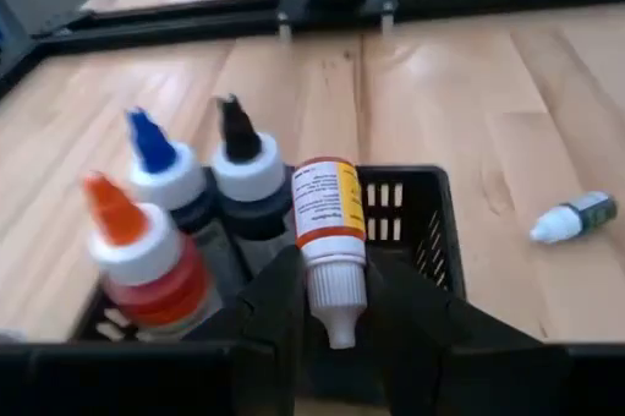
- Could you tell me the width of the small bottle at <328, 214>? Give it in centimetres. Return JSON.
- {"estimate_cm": 1.6}
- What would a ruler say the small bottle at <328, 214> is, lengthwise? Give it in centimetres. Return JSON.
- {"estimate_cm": 5.2}
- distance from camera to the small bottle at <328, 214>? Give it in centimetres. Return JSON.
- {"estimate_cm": 10.4}
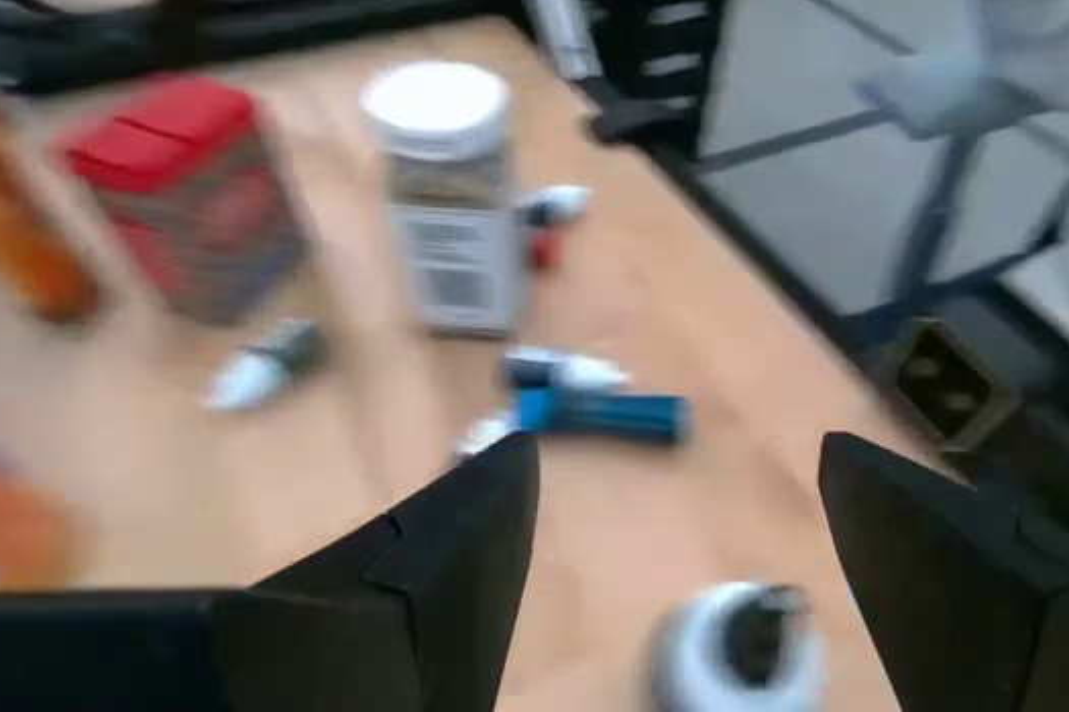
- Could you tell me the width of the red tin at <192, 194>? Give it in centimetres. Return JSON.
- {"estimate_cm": 6.6}
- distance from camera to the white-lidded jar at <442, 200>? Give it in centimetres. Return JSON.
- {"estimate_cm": 23.1}
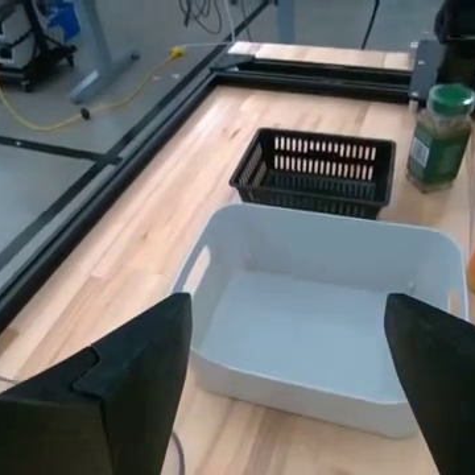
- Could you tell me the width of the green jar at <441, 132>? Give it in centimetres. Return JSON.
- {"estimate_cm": 5.4}
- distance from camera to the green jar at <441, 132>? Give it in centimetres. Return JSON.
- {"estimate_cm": 43.0}
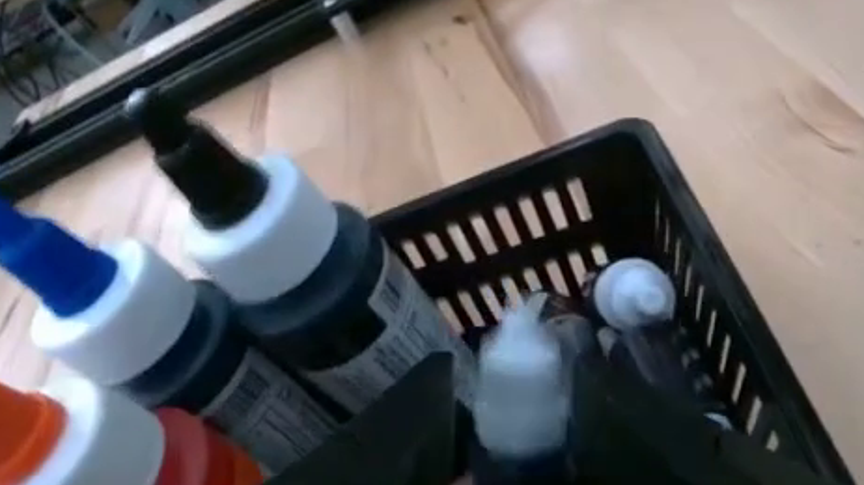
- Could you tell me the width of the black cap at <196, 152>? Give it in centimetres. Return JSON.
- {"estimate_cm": 1.1}
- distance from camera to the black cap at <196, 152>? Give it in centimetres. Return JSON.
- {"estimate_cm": 10.5}
